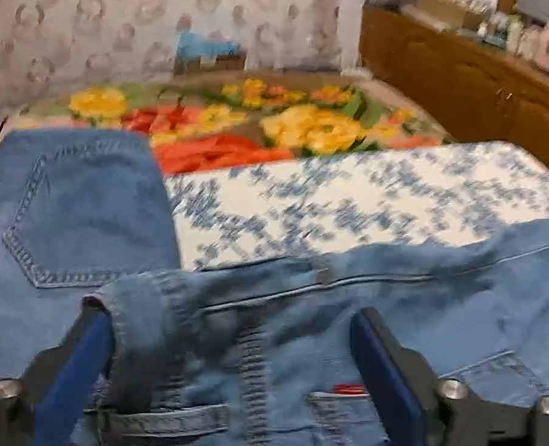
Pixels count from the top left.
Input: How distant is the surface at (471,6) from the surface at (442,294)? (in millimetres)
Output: 1882mm.
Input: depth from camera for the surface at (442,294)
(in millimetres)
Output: 222mm.
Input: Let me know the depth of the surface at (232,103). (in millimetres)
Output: 1128mm.
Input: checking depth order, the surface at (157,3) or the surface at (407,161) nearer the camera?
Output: The surface at (407,161).
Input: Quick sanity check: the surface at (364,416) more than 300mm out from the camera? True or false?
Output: False.
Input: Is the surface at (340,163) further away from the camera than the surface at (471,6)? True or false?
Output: False.
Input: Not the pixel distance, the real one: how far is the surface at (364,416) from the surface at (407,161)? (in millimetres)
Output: 317mm.
